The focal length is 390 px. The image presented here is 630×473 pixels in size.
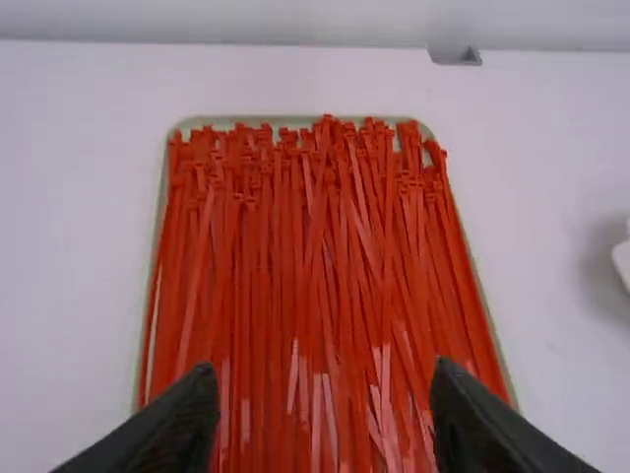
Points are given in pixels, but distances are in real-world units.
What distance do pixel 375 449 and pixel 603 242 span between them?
28.9 centimetres

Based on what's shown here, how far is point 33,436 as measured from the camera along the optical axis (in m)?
0.24

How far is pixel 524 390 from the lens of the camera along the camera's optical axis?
0.29m

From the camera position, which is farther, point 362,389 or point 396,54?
point 396,54

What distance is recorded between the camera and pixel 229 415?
0.824 ft

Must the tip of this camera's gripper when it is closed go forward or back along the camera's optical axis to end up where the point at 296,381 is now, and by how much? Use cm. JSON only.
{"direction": "forward", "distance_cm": 16.7}

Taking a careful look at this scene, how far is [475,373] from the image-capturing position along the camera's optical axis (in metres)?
0.28

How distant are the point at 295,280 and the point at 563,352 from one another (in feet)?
0.72

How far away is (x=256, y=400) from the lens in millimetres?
256

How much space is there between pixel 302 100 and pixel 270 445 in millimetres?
331

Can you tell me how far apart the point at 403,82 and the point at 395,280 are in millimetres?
261

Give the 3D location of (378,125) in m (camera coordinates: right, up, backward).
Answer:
(0.055, 0.115, -0.385)

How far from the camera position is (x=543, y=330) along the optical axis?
311mm

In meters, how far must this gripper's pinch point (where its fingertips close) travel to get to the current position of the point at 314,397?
0.18

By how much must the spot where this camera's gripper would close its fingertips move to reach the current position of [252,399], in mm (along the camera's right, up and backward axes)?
(-48, -72, -161)

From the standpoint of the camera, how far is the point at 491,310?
0.32m

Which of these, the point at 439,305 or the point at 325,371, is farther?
the point at 439,305

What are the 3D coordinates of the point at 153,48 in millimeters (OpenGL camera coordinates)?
(-193, 217, -432)

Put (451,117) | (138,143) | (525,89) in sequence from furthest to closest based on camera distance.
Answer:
(525,89) > (451,117) > (138,143)

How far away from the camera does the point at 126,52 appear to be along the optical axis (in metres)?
0.42

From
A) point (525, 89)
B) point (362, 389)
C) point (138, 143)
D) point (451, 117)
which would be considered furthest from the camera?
point (525, 89)

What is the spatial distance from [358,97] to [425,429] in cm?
33.4

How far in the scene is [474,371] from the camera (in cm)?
28.0

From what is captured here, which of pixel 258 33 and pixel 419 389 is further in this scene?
pixel 258 33

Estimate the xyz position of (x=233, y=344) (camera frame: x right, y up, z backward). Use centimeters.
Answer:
(-6.4, -7.4, -27.2)

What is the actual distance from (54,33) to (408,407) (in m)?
0.54

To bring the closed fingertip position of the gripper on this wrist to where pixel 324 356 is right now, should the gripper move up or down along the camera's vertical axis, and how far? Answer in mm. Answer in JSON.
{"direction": "down", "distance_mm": 48}
